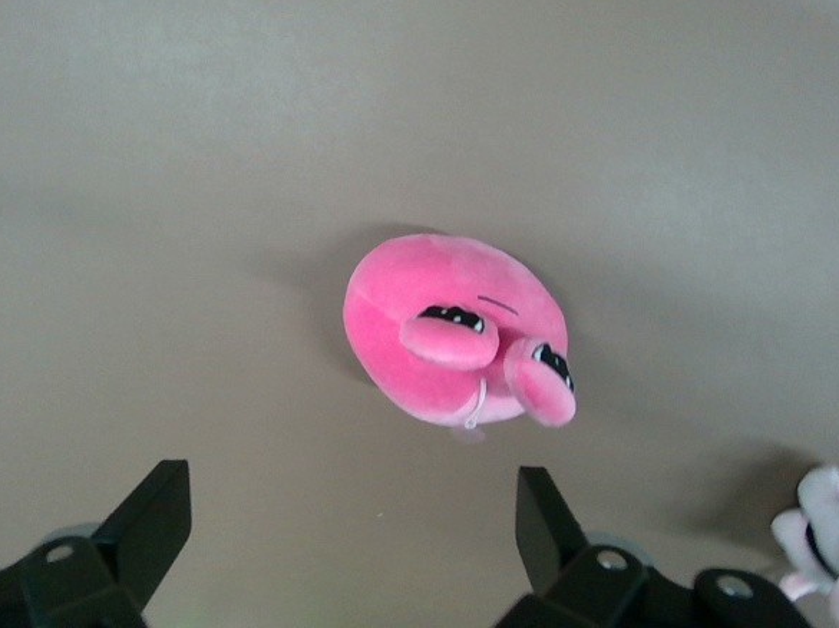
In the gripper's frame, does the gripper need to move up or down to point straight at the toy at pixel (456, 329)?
up
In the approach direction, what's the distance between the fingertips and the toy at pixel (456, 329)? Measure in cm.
about 17 centimeters
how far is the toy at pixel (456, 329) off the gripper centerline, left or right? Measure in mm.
right 51 millimeters
